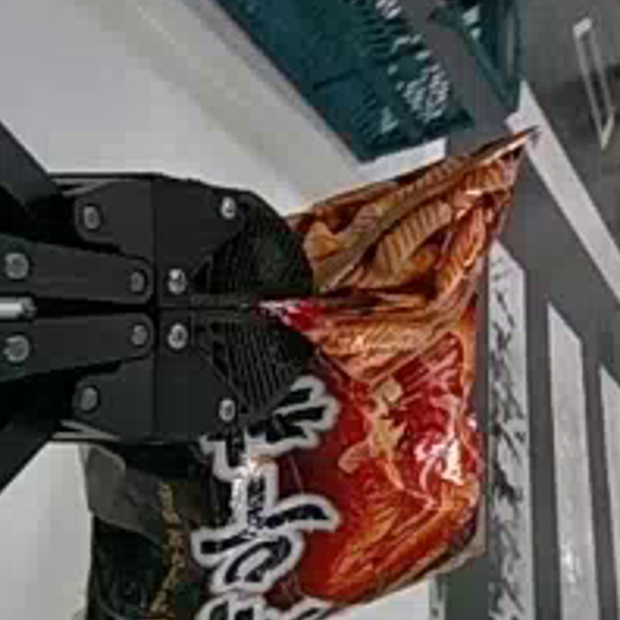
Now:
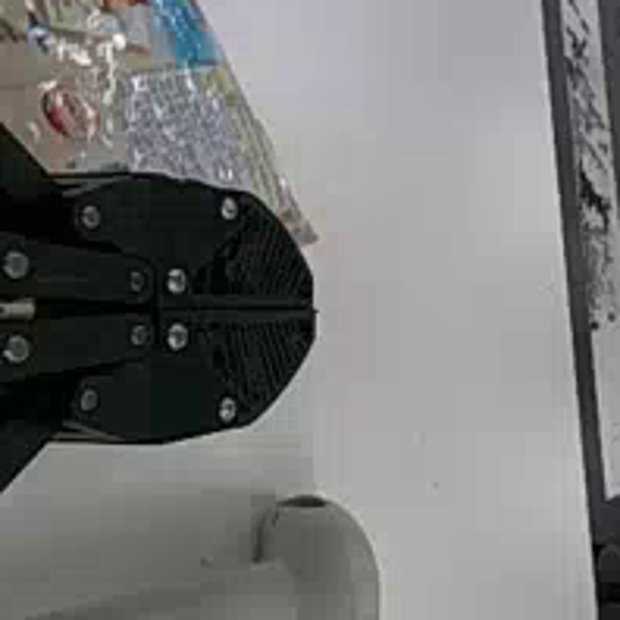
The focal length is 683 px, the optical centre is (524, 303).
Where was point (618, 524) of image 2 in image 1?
out of view
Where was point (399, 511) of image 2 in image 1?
out of view
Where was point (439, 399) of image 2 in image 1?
out of view
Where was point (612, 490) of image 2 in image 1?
out of view
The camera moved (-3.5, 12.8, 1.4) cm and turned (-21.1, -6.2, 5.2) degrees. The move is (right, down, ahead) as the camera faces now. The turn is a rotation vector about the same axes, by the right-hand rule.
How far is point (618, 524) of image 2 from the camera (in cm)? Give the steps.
Match in image 1: out of view, so can't triangulate
Depth by eye ~ 251.6 cm
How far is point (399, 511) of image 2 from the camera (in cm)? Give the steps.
Match in image 1: out of view, so can't triangulate
Depth by eye ~ 39.9 cm
